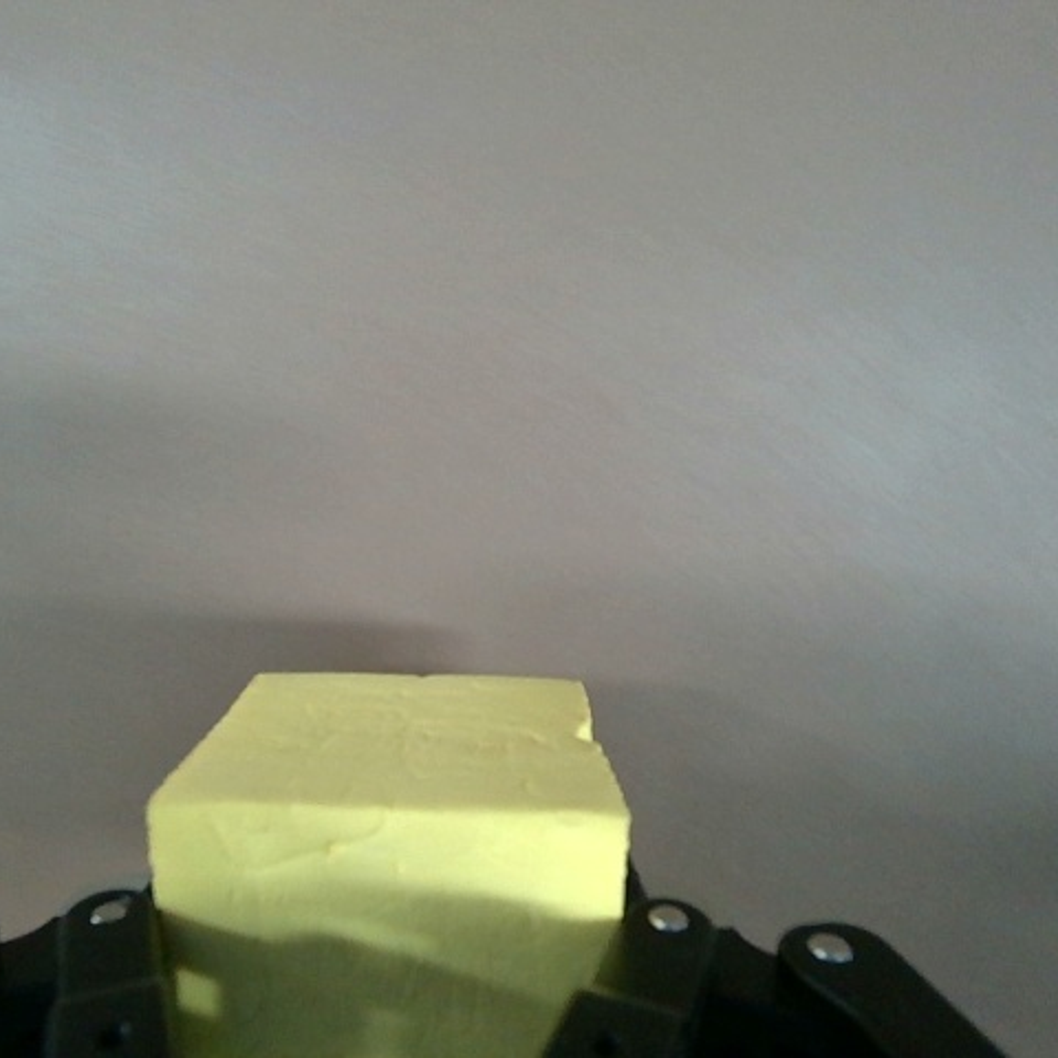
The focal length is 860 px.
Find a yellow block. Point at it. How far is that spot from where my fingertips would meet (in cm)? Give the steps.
Where the fingertips would meet: at (411, 861), depth ≈ 16.4 cm
Yellow block: at (386, 854), depth ≈ 11.0 cm
Ahead = object depth - fingertip depth = 11.0 - 16.4 = -5.4 cm
Right of the fingertips ≈ 0.0 cm
Down from the fingertips ≈ -2.2 cm
Total distance = sqrt(ahead^2 + right^2 + down^2) = sqrt((-5.4)^2 + 0.0^2 + (-2.2)^2) = 5.8 cm
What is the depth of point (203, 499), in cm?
21.5
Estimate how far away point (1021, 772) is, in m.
0.227
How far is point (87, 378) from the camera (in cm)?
21.1
